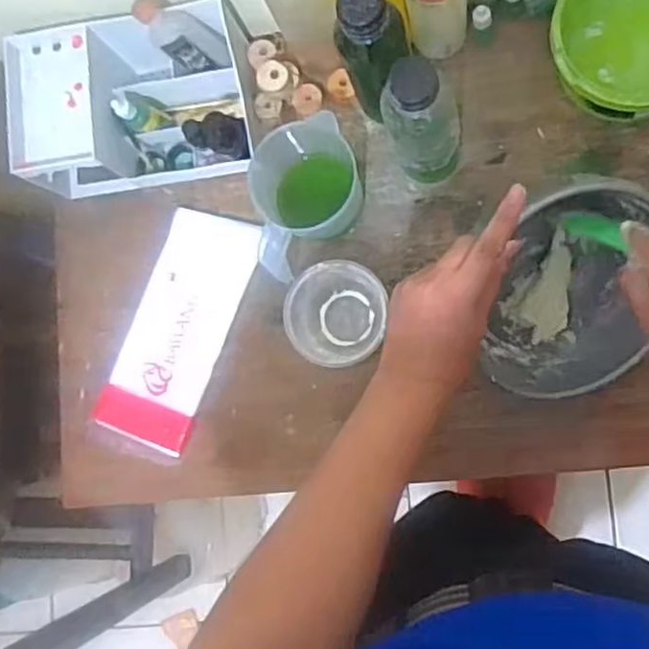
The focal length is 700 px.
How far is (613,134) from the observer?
694 millimetres

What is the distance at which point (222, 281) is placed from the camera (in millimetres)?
765

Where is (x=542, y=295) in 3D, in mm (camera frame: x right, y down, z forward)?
(211, -28, 660)

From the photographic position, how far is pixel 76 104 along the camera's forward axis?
2.387 ft

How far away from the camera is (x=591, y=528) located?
1.327 m

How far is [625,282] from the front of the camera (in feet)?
1.738

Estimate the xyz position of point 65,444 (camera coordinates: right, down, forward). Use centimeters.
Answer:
(-27.6, 12.9, 79.1)

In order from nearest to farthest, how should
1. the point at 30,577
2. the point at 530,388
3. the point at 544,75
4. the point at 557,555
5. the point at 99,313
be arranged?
the point at 530,388
the point at 544,75
the point at 99,313
the point at 557,555
the point at 30,577

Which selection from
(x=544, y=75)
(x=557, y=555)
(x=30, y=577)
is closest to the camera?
(x=544, y=75)

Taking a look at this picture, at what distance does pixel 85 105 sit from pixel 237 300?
0.245m

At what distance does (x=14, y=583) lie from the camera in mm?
1375

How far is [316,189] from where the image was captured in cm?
73.2

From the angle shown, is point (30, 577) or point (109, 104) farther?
point (30, 577)

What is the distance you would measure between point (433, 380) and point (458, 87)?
1.188 ft

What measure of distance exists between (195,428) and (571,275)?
41.6 centimetres

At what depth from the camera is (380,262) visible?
0.718 metres

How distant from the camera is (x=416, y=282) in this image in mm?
523

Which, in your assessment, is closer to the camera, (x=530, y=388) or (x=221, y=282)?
(x=530, y=388)

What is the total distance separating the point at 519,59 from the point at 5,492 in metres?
0.967

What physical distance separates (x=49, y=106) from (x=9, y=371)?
0.541m

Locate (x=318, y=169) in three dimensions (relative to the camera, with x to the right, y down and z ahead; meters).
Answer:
(-0.004, -0.161, 0.728)

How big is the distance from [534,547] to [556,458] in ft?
1.968

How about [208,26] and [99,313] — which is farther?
[99,313]
